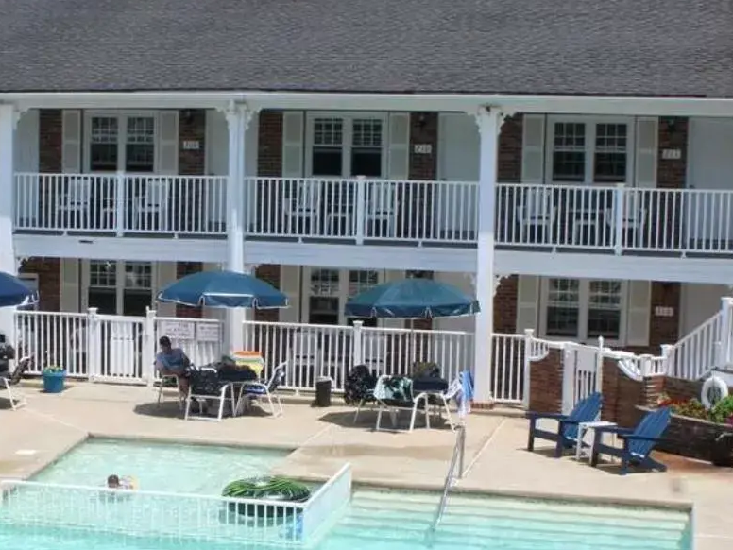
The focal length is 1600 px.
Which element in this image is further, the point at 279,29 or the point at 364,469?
the point at 279,29

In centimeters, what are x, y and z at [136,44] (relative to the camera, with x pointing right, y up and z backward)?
(-436, 436, -3017)

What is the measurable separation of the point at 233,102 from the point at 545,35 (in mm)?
5937

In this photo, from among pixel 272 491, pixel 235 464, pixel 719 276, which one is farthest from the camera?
pixel 719 276

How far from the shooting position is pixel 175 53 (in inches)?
1160

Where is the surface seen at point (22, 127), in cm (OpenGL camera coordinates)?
(-679, 293, -3114)

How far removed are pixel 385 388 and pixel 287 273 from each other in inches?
272

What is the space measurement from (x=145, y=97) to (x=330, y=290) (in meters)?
5.36

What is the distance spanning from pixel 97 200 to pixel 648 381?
1149 cm

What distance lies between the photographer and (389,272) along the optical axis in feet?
95.2

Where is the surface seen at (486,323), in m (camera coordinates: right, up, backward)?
(1.97, -0.81, -26.71)

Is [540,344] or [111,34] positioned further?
[111,34]

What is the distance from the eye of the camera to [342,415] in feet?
82.5

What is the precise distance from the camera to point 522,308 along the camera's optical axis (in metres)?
29.6

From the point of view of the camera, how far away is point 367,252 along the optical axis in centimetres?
2741

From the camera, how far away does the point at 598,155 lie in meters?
29.4

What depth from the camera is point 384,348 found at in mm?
26094

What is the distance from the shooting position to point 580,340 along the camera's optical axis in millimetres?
29720

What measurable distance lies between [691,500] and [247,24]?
14994mm

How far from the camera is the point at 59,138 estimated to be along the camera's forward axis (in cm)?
3116

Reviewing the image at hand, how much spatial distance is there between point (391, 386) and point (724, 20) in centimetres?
1036

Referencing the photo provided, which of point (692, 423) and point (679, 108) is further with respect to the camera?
point (679, 108)

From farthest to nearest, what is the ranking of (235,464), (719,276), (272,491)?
1. (719,276)
2. (235,464)
3. (272,491)
